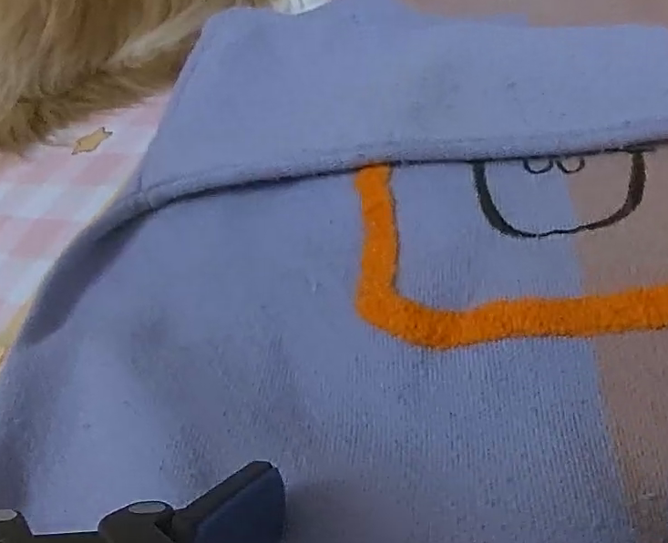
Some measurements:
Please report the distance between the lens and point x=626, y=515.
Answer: Depth: 13.9 centimetres.
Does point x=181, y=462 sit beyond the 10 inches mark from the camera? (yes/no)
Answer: no
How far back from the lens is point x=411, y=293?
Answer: About 21.1 centimetres from the camera.
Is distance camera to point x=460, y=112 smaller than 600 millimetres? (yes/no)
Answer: yes
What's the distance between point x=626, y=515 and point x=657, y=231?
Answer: It comes to 10.1 centimetres.
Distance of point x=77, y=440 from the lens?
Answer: The depth is 20.0 centimetres.
